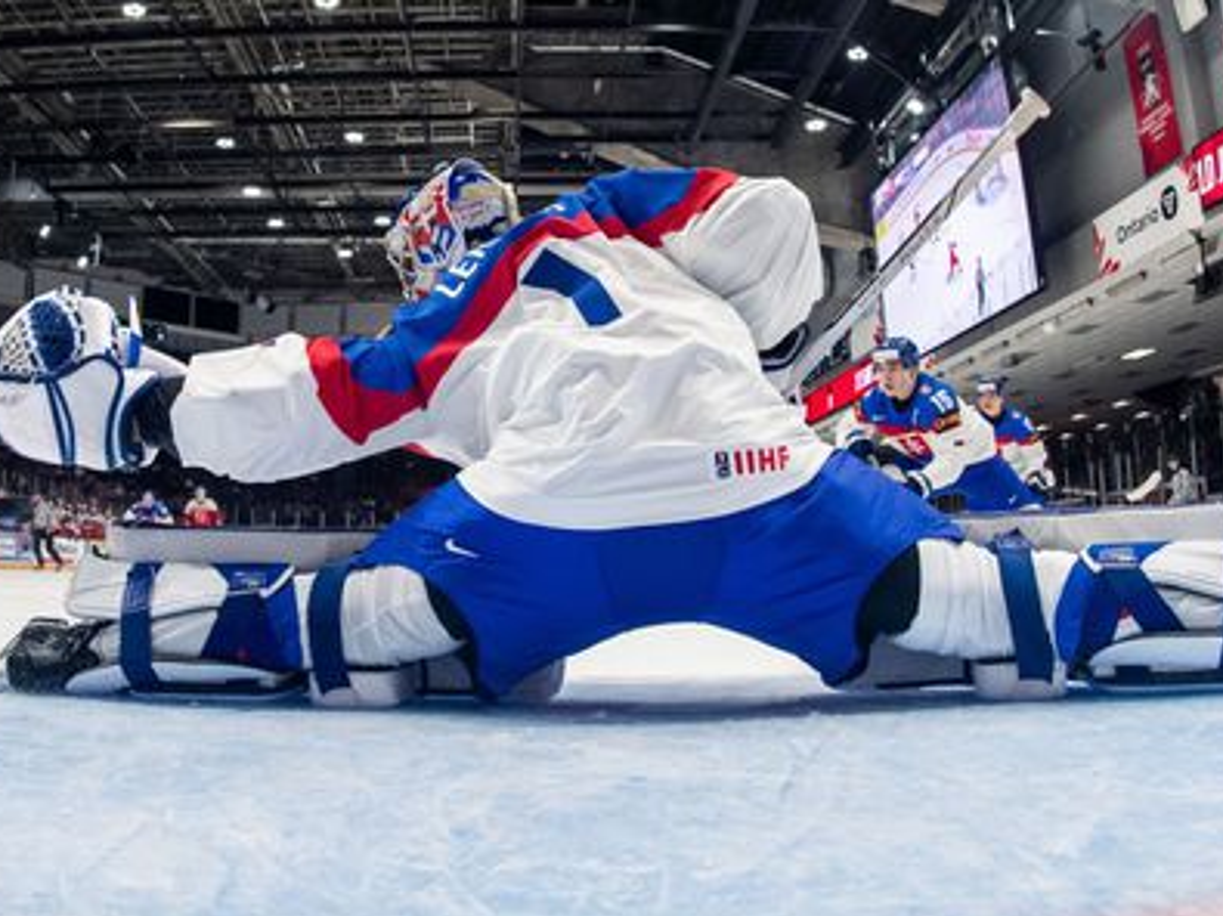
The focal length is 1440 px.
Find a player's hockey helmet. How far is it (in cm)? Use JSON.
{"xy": [447, 224], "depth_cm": 270.4}
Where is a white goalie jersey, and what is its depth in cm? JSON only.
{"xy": [558, 363], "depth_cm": 220.9}
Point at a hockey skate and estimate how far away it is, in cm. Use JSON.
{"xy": [41, 657], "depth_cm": 227.5}
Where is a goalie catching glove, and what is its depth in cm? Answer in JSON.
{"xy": [75, 385], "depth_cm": 222.1}
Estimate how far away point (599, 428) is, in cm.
213.5
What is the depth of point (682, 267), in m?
2.416
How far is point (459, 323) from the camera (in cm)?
233.4
